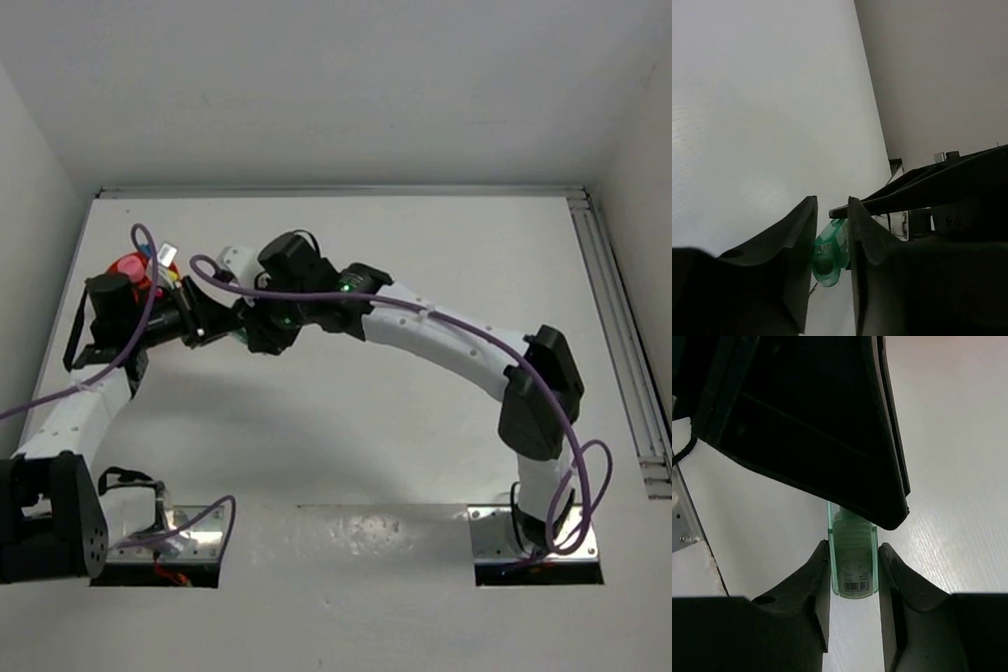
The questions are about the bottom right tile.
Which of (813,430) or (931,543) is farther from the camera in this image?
(931,543)

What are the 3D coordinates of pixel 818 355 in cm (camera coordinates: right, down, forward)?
(-0.7, -4.8, 8.9)

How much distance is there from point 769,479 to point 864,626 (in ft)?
0.712

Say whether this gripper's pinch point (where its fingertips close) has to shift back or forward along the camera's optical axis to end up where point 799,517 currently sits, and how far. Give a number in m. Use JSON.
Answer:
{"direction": "forward", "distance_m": 0.199}

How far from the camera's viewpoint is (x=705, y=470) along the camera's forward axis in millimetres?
370

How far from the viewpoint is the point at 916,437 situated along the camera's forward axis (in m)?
0.321

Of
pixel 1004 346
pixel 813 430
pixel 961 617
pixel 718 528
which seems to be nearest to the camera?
pixel 961 617

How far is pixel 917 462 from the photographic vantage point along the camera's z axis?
0.321 metres

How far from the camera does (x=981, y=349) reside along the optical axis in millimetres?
307

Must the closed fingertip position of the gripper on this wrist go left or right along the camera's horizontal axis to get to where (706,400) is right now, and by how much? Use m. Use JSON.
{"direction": "left", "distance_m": 0.050}

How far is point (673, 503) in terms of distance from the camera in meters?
0.367

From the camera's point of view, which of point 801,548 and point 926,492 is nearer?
point 926,492

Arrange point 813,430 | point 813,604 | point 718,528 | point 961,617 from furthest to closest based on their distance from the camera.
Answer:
point 718,528 > point 813,430 > point 813,604 > point 961,617

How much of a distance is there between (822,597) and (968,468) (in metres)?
0.278

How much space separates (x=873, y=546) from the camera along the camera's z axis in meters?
0.133

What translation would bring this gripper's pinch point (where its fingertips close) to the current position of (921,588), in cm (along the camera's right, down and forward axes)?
(1.6, 0.2, -6.7)

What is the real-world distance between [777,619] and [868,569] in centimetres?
9.4

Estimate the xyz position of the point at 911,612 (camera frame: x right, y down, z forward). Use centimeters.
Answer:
(1.5, 2.2, 5.5)

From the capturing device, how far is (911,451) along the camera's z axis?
323 millimetres

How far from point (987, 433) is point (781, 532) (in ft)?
0.902

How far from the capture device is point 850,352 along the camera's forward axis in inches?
3.44

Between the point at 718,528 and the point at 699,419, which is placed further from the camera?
the point at 718,528

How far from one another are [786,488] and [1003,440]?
0.870ft

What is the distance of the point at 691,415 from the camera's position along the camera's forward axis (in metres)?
0.094

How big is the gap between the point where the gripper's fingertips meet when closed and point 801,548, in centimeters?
21.0

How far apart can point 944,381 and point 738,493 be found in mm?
287

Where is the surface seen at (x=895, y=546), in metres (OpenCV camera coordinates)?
(0.066, 0.052, 0.327)
